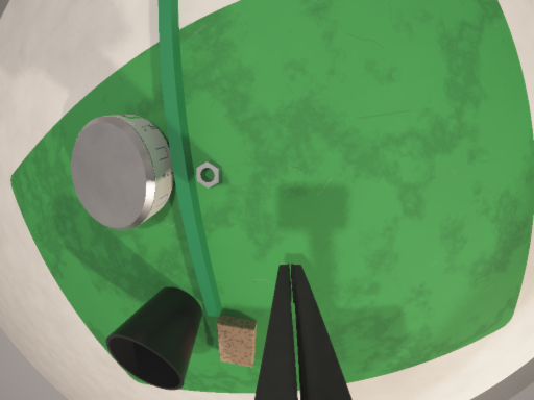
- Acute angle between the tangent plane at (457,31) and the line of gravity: 90°
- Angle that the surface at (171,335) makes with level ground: 82°
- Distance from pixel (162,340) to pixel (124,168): 124 mm
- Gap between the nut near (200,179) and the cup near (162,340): 107 mm
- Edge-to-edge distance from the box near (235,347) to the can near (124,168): 111 mm
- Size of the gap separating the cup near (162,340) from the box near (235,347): 17 mm
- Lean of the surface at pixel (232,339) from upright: 90°
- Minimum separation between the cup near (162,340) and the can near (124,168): 69 mm
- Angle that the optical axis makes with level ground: 70°
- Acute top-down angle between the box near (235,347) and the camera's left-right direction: 86°
